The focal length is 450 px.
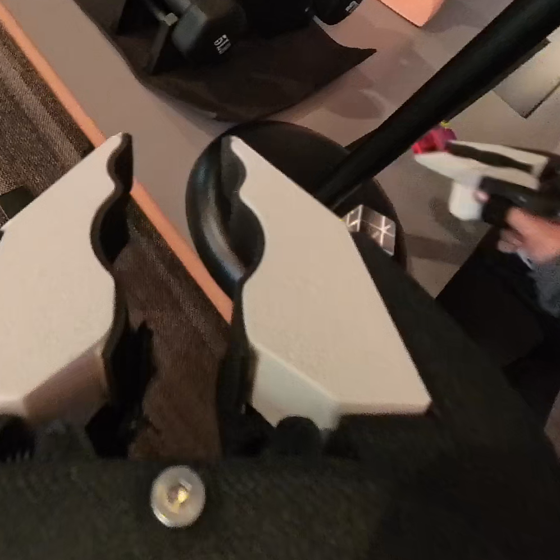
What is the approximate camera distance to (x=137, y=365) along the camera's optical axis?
40.63 inches

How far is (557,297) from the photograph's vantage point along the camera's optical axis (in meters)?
0.463

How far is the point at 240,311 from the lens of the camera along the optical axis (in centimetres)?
8.1

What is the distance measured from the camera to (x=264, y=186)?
0.356 ft

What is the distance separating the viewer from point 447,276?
0.578m

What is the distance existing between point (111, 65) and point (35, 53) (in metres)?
0.084

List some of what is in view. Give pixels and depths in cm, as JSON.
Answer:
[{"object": "dark mat", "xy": [287, 80], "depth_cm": 56.0}]

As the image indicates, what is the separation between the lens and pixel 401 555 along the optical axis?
0.056 m

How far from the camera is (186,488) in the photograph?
57mm

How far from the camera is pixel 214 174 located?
1.384 ft

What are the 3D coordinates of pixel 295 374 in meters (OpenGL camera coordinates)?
(0.001, -0.013, -0.073)

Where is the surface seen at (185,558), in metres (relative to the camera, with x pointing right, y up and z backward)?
(-0.011, -0.027, -0.051)
